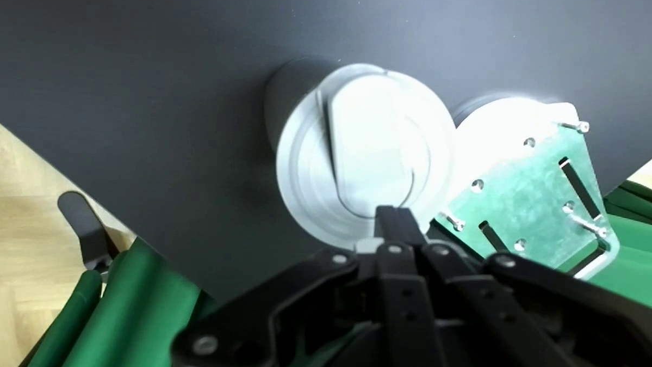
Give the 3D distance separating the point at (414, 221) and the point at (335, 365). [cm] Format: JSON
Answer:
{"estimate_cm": 8.1}
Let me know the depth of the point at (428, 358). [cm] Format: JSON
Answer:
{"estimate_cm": 7.3}
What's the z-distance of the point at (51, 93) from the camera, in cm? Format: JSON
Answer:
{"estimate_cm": 37.0}
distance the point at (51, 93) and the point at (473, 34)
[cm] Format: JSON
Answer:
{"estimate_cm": 41.3}
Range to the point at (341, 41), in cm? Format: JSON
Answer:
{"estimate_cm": 39.5}
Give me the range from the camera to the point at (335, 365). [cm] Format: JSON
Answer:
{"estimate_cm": 8.3}
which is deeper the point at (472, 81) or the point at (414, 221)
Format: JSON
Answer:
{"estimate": "point at (472, 81)"}
